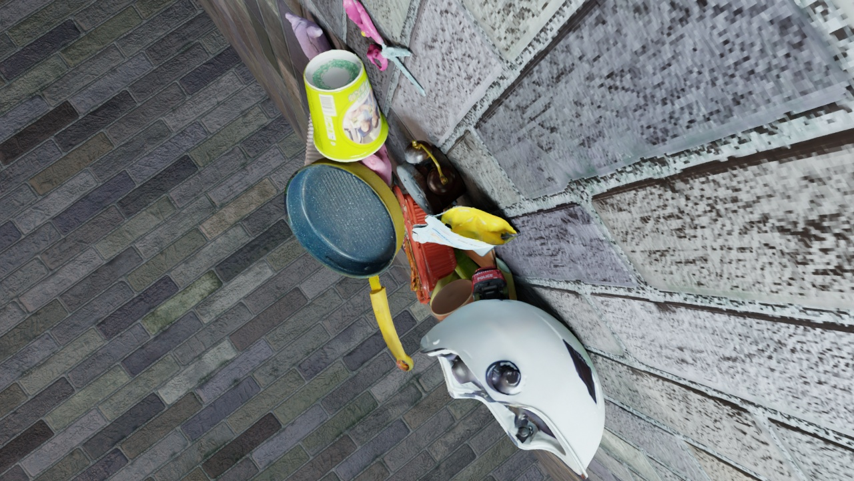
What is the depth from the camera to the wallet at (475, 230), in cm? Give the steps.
Edges: (440, 220), (505, 220)
Real size across the view: about 9.5 cm
Apparent size = 505 - 440 = 65 px
Focal length: about 610 px
Distance = focal length * real size / apparent size = 610 * 9.5 / 65 = 89.2 cm
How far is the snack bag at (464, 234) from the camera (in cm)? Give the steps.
Edges: (425, 216), (516, 235)
Real size across the view: about 11.5 cm
Apparent size = sqrt((516 - 425)^2 + (235 - 216)^2) = 93 px
Distance = focal length * real size / apparent size = 610 * 11.5 / 93 = 75.4 cm
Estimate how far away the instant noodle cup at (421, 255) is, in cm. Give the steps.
Edges: (397, 186), (421, 303)
Real size across the view: about 19.4 cm
Apparent size = sqrt((421 - 397)^2 + (303 - 186)^2) = 119 px
Distance = focal length * real size / apparent size = 610 * 19.4 / 119 = 99.4 cm
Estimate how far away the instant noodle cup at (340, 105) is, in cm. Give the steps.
Edges: (319, 54), (361, 160)
Real size across the view: about 15.7 cm
Apparent size = sqrt((361 - 319)^2 + (160 - 54)^2) = 114 px
Distance = focal length * real size / apparent size = 610 * 15.7 / 114 = 84.0 cm
